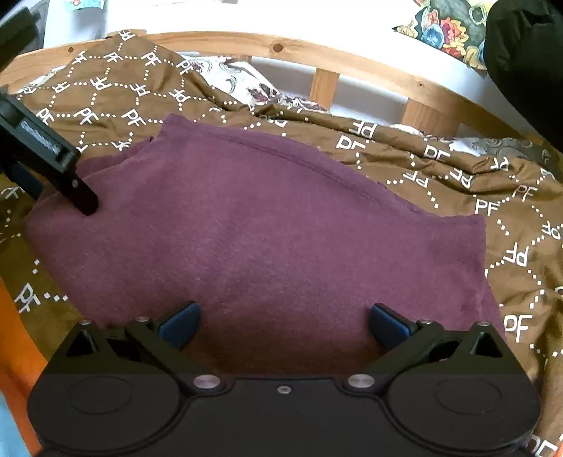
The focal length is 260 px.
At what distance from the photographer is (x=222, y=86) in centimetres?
42.3

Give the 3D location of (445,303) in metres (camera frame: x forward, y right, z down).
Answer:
(0.182, 0.130, 0.050)

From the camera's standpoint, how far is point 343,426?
0.041m

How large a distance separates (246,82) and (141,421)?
536 mm

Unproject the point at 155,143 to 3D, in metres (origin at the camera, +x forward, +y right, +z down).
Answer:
(0.269, -0.154, -0.117)

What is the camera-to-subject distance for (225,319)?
0.499 ft

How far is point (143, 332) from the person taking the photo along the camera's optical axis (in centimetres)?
7.7

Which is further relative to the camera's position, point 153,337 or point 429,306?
point 429,306

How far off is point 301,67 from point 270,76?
0.234ft

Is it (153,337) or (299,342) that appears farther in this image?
(299,342)

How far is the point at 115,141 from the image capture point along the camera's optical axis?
28.3cm

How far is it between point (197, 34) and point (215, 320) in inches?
23.70

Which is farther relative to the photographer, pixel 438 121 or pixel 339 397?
pixel 438 121

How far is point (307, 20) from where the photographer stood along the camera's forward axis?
420 millimetres

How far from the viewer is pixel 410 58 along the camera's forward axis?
413 mm

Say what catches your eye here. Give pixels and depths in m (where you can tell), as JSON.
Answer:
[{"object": "bedspread", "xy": [510, 246], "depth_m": 0.217}, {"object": "colourful cushion", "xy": [447, 27]}, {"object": "floral white sheet", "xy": [243, 82], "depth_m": 0.440}, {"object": "wooden bed rail", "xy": [316, 52], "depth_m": 0.414}]

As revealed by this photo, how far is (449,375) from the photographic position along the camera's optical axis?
5.1 centimetres

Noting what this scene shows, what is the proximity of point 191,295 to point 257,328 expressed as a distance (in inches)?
1.88
